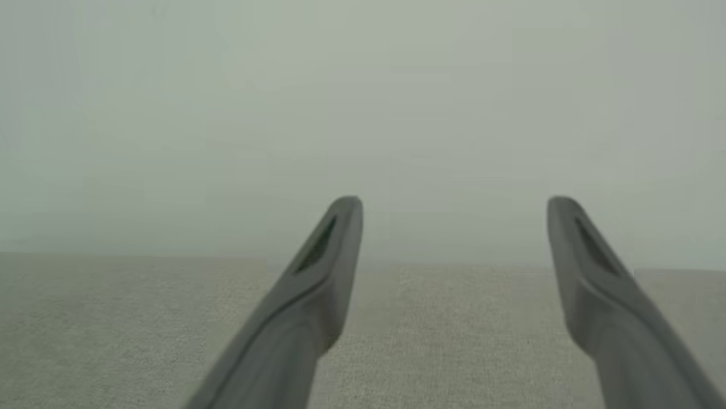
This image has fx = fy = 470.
From the camera, how far is the spot at (449, 169)?
60.5 cm
What's the distance from my viewpoint to the spot at (429, 379)?
31.4 cm
Which one is farther, camera-wise: the spot at (62, 320) or the spot at (691, 79)?
the spot at (691, 79)
In this picture, how far from the camera is the spot at (179, 107)?
66.0 cm
Is the spot at (661, 56) at a shallower depth than the spot at (197, 131)? Yes or no?
yes
